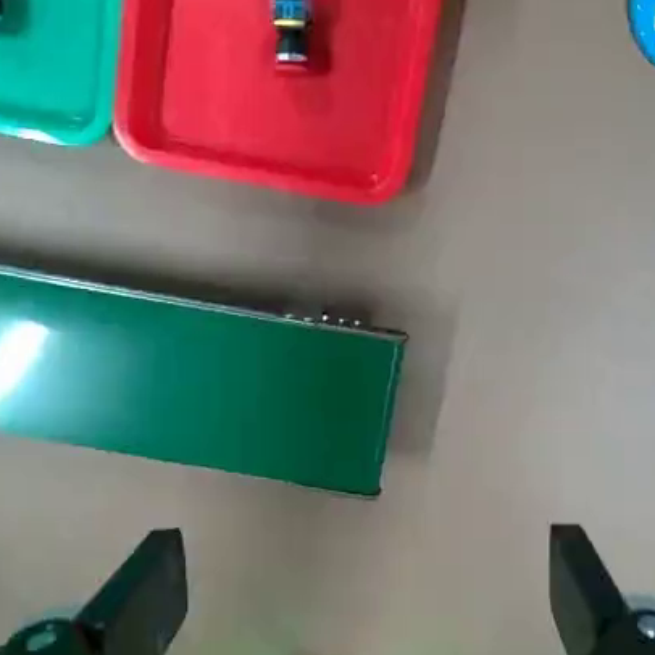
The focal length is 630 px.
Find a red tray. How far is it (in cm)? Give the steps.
Position in the image: (205, 105)
Edge pixels: (123, 35), (428, 64)
Apparent size = sqrt((428 - 123)**2 + (64 - 35)**2) = 306 px
Actual size ~ 26.1 cm
Distance from the camera = focal length * actual size / apparent size = 630 * 26.1 / 306 = 53.7 cm
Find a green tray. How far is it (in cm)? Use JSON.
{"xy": [34, 75], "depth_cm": 56.2}
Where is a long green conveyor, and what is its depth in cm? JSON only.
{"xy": [2, 349], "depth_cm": 55.0}
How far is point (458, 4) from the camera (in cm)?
55.3
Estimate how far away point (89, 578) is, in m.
0.676
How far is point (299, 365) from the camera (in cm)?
55.3
